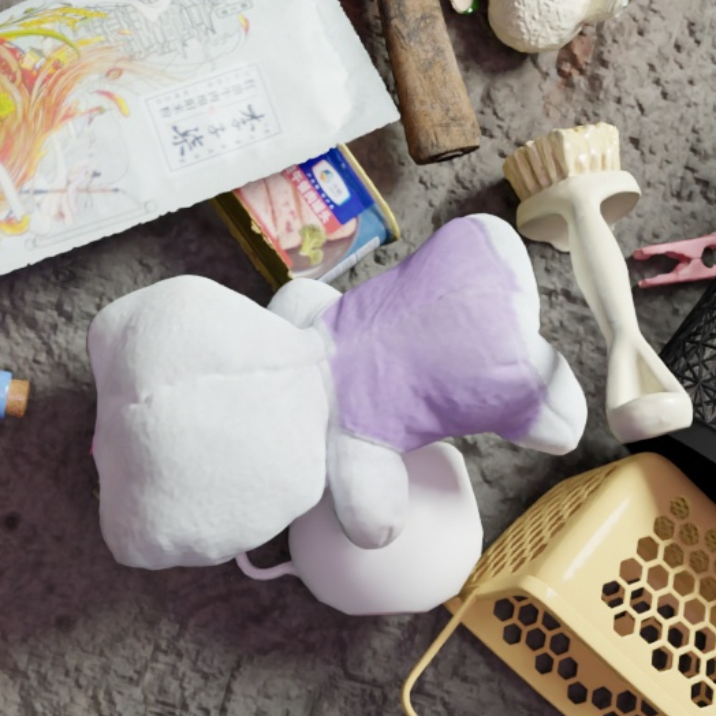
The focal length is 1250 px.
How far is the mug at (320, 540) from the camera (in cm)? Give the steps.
Edges: (241, 570), (464, 461)
True size parallel to the image plane: about 11.8 cm
Size in the image = sqrt((464 - 241)^2 + (570 - 461)^2) = 248 px
Distance from the camera = focal length * true size / size in the image = 1250 * 11.8 / 248 = 59.5 cm
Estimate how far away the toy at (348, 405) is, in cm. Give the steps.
Edges: (93, 461), (569, 364)
True size parallel to the image plane: about 20.6 cm
Size in the image = sqrt((569 - 93)^2 + (461 - 364)^2) = 486 px
Distance from the camera = focal length * true size / size in the image = 1250 * 20.6 / 486 = 53.0 cm
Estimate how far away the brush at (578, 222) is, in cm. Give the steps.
Edges: (558, 129), (634, 440)
True size parallel to the image plane: about 13.4 cm
Size in the image = sqrt((634 - 558)^2 + (440 - 129)^2) = 320 px
Distance from the camera = focal length * true size / size in the image = 1250 * 13.4 / 320 = 52.3 cm
